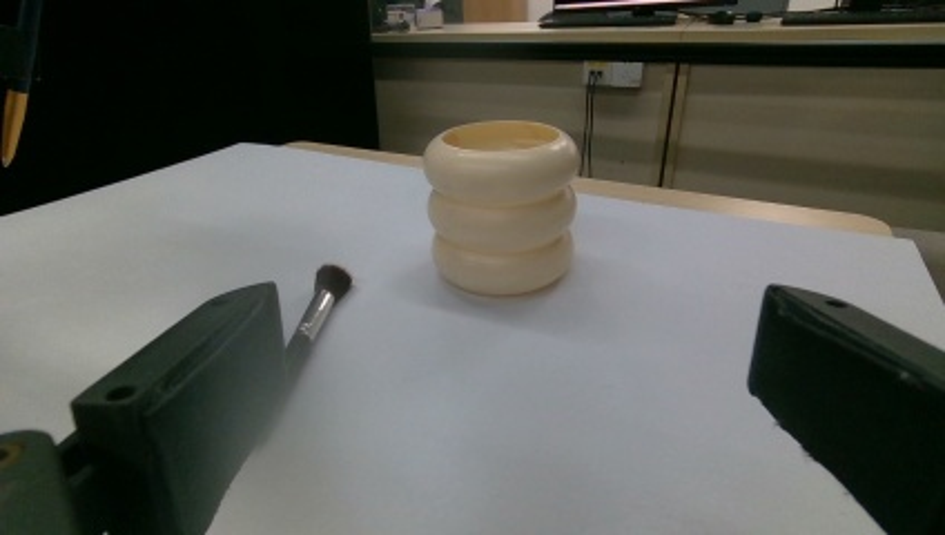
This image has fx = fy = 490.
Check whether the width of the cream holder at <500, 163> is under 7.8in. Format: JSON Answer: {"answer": true}
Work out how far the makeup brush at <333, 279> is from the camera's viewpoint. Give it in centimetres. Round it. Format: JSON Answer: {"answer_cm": 33}
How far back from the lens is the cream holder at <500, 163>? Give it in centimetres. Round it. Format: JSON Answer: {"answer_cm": 28}
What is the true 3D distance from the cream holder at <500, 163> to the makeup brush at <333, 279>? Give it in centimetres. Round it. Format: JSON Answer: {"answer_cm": 14}
